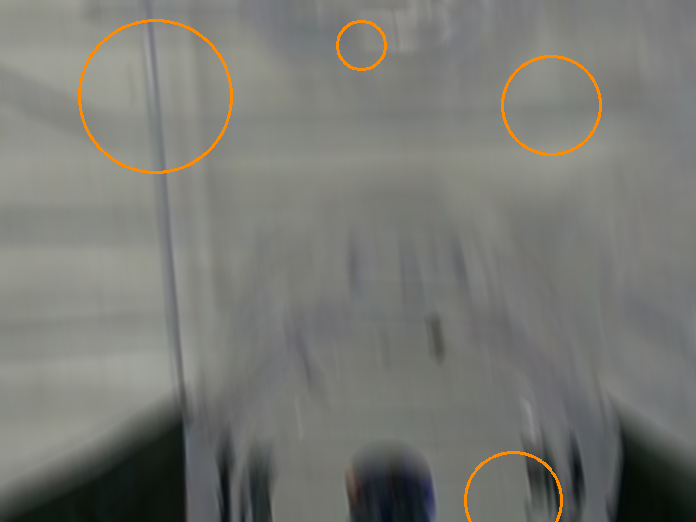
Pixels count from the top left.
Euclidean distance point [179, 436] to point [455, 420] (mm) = 45
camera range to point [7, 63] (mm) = 248
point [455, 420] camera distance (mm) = 126
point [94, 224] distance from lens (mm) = 252
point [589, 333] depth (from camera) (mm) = 234
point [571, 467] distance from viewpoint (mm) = 123
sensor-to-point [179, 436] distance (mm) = 126
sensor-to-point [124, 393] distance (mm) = 262
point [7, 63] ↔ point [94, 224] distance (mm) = 55
